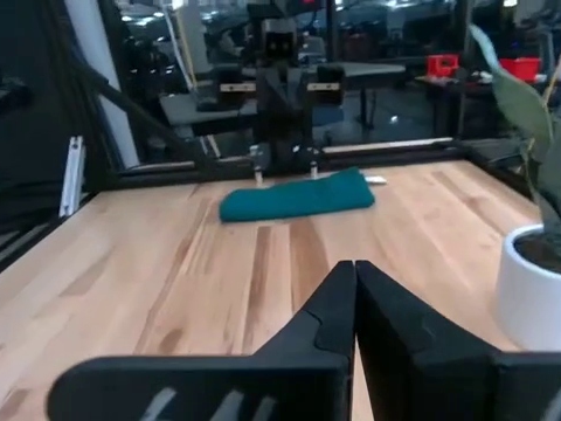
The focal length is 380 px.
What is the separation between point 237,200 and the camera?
61.8 centimetres

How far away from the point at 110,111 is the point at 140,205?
21.1 cm

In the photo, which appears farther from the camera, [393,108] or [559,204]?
[393,108]

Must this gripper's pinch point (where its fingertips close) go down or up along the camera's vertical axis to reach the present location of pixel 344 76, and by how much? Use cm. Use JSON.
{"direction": "up", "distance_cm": 22.5}

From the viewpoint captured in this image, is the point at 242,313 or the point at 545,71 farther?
the point at 545,71

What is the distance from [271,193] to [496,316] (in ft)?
1.302

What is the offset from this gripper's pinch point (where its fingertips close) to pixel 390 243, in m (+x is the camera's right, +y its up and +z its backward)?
(0.115, -0.022, -0.350)

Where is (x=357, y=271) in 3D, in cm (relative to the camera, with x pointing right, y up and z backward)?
(2.0, -1.6, -9.5)

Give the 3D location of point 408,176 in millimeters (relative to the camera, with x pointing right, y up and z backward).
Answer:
(234, 63, -671)

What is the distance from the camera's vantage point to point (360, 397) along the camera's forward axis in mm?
262

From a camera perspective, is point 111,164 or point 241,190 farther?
point 111,164

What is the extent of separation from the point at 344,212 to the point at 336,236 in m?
0.080

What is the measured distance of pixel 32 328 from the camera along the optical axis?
0.391 metres

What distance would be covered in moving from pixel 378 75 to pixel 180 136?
0.774m

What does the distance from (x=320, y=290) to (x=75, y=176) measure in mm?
709

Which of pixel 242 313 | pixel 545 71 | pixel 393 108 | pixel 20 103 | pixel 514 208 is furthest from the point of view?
pixel 393 108

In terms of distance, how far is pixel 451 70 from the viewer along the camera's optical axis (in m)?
2.409

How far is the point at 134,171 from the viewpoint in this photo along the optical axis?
30.97 inches

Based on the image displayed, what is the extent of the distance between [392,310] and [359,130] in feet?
11.480

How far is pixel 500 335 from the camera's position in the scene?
11.64 inches

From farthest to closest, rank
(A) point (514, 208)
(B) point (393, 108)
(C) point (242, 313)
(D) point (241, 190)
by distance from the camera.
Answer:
(B) point (393, 108) → (D) point (241, 190) → (A) point (514, 208) → (C) point (242, 313)

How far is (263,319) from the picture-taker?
35.9cm

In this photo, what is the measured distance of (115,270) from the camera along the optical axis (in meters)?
0.475

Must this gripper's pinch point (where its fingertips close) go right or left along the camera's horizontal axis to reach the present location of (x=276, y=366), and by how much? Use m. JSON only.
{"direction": "left", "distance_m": 0.023}

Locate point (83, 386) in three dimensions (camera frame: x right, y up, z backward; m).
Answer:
(-0.018, -0.017, -0.038)

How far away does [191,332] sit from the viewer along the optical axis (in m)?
0.355

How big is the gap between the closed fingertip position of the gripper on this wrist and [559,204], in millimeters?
223
